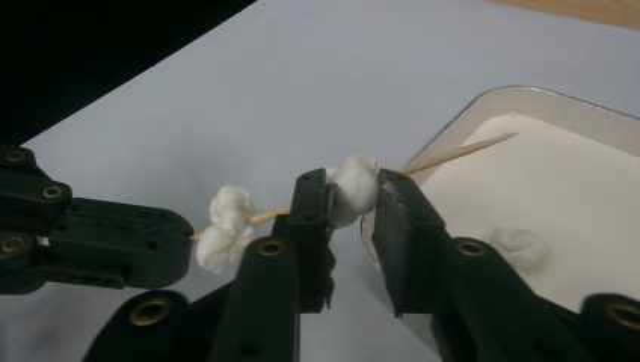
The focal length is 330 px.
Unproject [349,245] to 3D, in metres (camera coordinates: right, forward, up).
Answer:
(0.017, 0.186, -0.037)

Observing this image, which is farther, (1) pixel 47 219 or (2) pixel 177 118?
(2) pixel 177 118

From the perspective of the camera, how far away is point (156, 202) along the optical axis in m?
0.242

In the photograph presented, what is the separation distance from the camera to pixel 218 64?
0.343 meters

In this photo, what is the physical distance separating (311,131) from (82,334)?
193mm

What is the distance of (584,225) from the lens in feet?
0.530

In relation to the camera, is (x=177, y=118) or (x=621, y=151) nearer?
(x=621, y=151)

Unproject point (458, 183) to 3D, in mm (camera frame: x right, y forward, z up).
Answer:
(81, 192, -1)

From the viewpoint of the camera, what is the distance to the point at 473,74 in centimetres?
24.6

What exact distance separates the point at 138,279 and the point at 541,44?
0.992ft

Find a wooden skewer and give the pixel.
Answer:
(455, 154)

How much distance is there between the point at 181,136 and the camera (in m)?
0.283

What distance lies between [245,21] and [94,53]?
0.695 feet

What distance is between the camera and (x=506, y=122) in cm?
20.9

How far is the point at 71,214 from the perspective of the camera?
0.107 m

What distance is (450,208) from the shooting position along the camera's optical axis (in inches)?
7.23

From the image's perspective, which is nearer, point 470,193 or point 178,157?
point 470,193

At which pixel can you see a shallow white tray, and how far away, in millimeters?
(530, 106), 202 millimeters

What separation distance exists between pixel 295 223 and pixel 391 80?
8.59 inches
